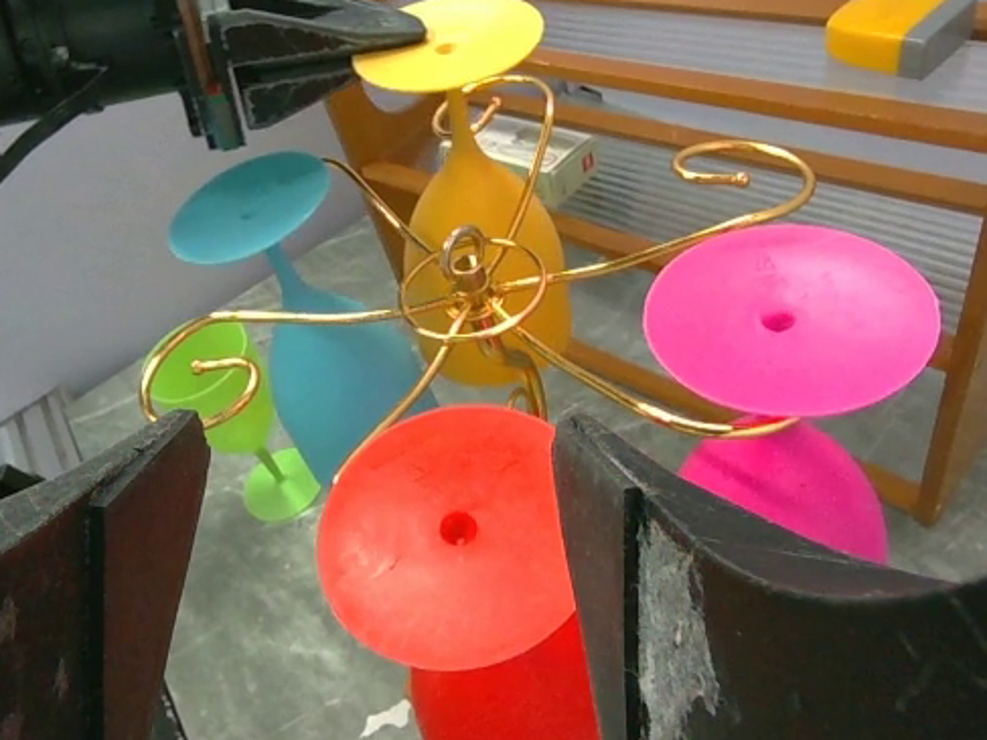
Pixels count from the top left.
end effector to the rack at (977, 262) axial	0.164 m
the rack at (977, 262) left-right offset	right: 0.255 m
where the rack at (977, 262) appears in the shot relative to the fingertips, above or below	above
